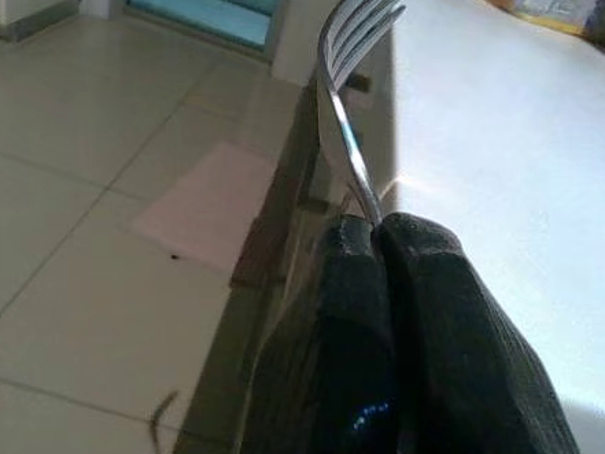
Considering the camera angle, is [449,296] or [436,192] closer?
[449,296]

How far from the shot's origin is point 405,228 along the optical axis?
90mm

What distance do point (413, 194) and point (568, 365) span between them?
0.06m

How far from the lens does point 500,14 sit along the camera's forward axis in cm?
43.4

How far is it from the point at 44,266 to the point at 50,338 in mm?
162

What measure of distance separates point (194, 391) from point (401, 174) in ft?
2.82

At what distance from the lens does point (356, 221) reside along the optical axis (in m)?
0.10

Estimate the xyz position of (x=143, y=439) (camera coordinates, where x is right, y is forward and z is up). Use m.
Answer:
(-0.236, 0.866, -0.316)

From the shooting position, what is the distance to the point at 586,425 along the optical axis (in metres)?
0.10

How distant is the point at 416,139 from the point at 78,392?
2.777 ft

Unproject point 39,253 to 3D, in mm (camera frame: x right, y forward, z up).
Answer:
(-491, 1072, -47)

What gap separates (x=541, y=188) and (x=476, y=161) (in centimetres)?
2.4

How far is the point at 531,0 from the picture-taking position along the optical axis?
44.5 centimetres

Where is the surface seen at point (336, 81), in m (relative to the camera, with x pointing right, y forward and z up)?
(0.008, 0.134, 0.036)

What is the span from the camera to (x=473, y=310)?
68 millimetres

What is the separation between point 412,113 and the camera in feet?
0.69

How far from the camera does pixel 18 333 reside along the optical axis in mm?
933

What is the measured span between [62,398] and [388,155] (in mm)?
844

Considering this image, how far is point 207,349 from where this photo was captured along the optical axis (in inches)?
40.17
